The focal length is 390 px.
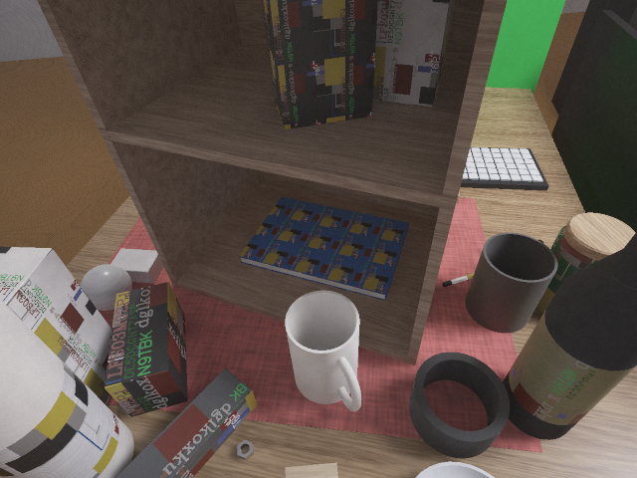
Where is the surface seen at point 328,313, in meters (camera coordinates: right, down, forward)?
(0.012, 0.086, 0.451)

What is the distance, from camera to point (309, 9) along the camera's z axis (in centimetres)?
32.5

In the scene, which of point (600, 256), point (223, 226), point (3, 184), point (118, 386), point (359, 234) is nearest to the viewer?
point (118, 386)

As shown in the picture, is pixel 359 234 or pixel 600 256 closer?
pixel 600 256

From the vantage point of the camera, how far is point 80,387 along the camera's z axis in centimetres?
34.5

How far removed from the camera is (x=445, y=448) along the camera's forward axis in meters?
0.396

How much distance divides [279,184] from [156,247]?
28.7 centimetres

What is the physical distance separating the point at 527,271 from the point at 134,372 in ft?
1.616

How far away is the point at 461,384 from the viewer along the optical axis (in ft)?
1.509

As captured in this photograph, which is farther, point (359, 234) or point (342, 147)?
point (359, 234)

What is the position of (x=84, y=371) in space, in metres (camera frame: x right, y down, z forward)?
(-0.255, 0.145, 0.422)

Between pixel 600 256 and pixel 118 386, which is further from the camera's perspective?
pixel 600 256

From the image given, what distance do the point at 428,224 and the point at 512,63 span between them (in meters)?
0.643

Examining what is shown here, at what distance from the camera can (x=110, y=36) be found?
390 mm

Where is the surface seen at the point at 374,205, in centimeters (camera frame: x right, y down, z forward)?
(10.0, -6.0, 69.2)

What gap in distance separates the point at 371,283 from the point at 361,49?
0.305m

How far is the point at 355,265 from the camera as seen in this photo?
0.572 m

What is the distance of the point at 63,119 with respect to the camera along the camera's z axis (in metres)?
2.413

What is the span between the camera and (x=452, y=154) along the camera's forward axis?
278mm

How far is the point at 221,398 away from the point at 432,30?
1.417ft

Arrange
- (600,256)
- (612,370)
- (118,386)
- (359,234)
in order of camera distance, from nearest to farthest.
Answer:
(612,370) < (118,386) < (600,256) < (359,234)

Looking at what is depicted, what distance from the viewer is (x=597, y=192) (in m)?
0.836

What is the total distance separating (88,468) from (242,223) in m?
0.404
